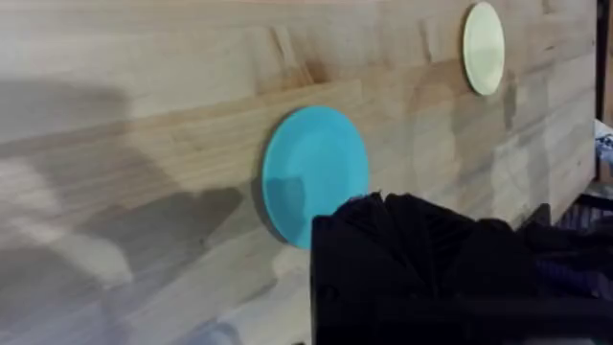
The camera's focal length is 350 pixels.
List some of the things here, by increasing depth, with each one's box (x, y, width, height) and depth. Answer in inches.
blue plate: [262, 106, 107, 142]; 11.2 in
pale yellow plate: [463, 2, 42, 93]; 18.0 in

